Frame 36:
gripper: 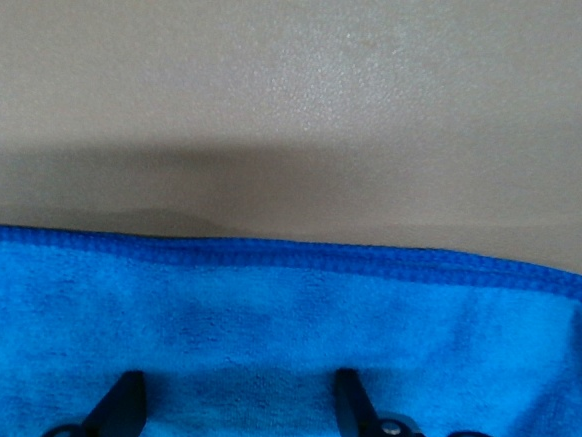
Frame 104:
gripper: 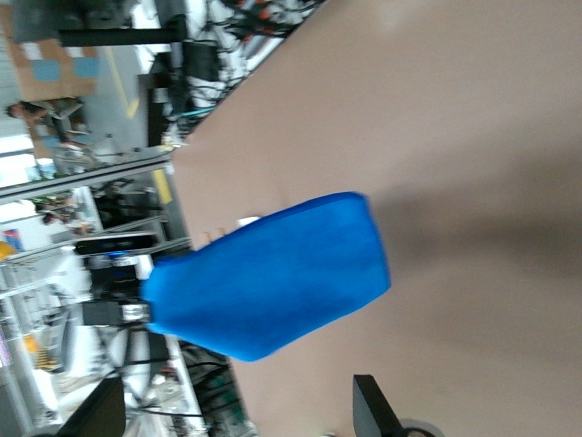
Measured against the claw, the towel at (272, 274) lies right.
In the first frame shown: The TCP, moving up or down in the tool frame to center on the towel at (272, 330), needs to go 3 centimetres up.
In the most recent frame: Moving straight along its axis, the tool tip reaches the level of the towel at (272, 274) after 26 centimetres.
